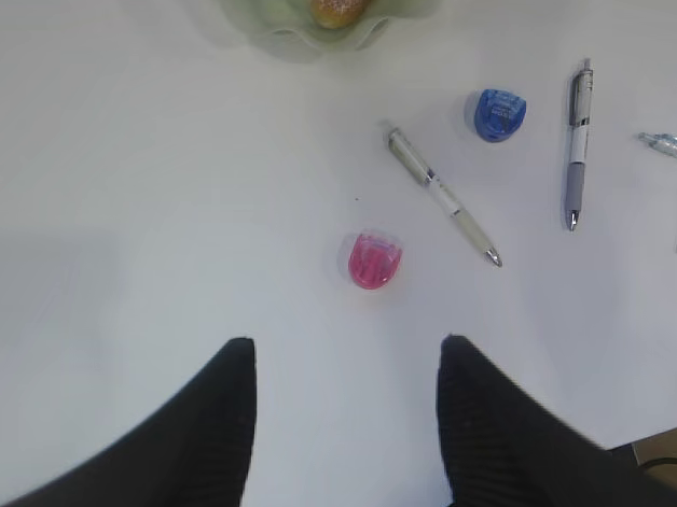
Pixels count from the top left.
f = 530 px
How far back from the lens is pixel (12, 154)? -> 16.7 in
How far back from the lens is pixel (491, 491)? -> 3.5 in
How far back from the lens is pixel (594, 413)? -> 16.1 in
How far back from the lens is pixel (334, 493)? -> 15.6 in
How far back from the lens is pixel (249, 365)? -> 4.4 in
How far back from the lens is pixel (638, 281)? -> 16.8 in
